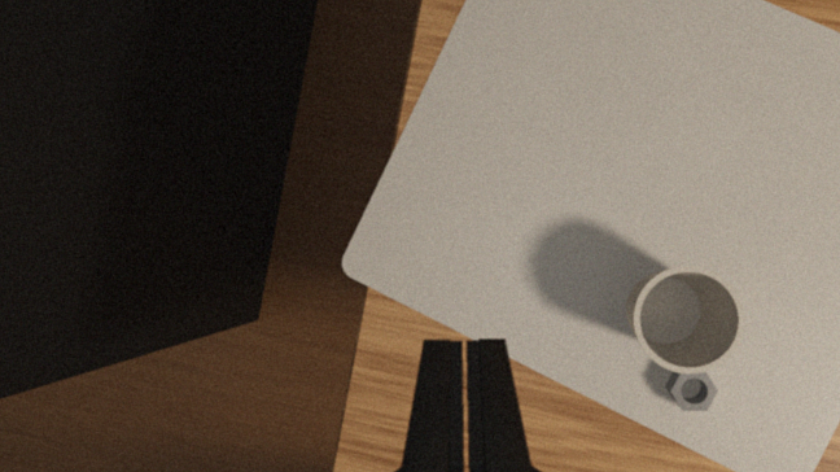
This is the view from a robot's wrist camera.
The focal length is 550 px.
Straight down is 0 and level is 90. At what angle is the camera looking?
About 9°.
